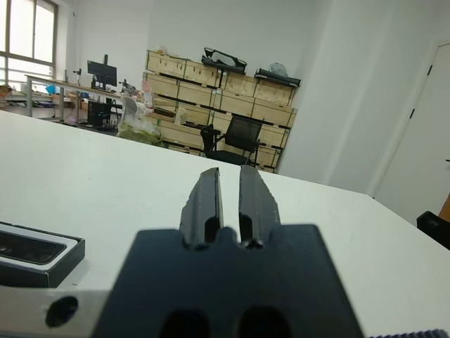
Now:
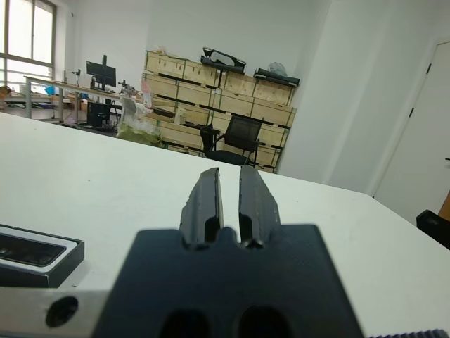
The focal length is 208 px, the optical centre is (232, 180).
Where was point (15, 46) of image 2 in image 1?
[17, 45]
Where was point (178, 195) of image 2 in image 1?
[179, 194]
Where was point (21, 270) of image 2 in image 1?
[21, 267]
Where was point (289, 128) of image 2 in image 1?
[289, 129]
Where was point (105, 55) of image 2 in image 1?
[106, 54]
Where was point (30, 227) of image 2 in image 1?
[30, 225]
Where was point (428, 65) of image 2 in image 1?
[429, 66]
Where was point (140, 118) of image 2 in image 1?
[141, 118]
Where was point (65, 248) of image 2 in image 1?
[65, 246]
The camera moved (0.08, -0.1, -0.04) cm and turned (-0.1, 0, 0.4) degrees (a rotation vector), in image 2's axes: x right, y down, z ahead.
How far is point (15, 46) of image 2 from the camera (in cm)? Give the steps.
Match in image 1: (17, 45)
Lens distortion: too large to triangulate
Depth by eye ≈ 327.3 cm
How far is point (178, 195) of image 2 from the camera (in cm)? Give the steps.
Match in image 1: (179, 194)
Lens distortion: small
With the camera's turn undone = (179, 194) rotated by (0.1, 0, -0.4) degrees = (179, 194)
Shift in x = 179 - 178 = 1 px, too small to triangulate
Depth by eye ≈ 39.7 cm
